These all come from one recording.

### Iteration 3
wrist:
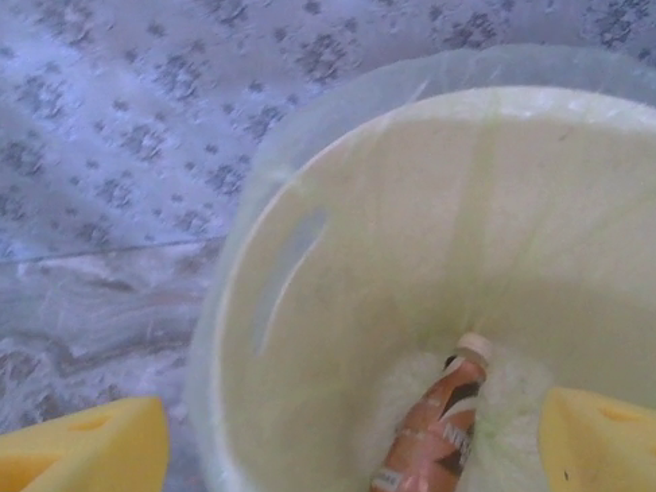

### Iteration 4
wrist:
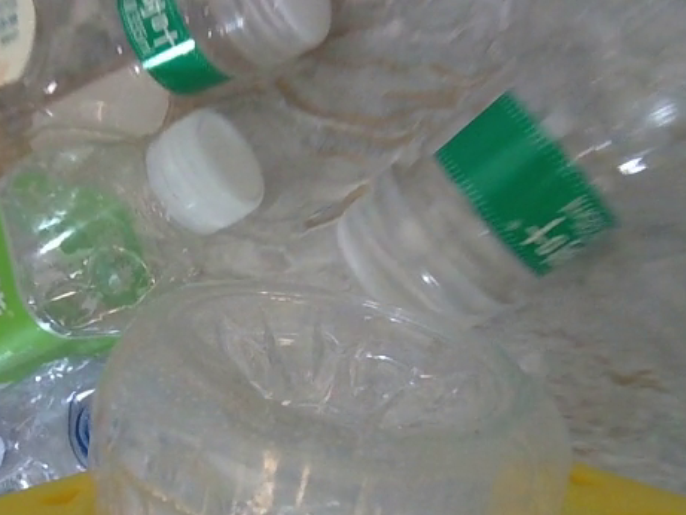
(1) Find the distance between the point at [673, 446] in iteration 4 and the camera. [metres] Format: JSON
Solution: {"answer_m": 0.137}
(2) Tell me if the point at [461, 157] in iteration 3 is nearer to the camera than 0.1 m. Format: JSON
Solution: {"answer": false}
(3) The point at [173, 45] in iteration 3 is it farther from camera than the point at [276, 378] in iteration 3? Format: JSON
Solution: {"answer": true}
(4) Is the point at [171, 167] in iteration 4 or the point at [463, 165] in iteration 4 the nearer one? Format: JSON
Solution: {"answer": "point at [463, 165] in iteration 4"}
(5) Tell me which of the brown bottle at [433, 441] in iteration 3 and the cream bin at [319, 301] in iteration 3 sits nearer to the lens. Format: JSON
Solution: {"answer": "cream bin"}
